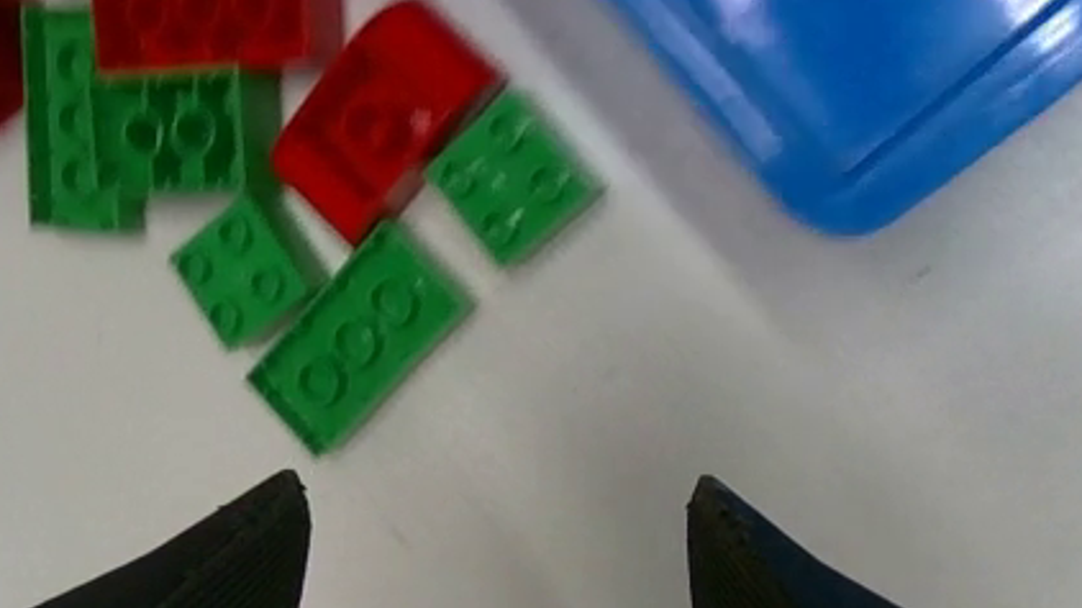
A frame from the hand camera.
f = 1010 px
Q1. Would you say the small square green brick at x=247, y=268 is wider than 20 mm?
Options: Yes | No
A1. Yes

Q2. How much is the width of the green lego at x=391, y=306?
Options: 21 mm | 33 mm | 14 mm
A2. 33 mm

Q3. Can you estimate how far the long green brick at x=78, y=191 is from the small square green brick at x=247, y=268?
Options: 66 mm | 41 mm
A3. 66 mm

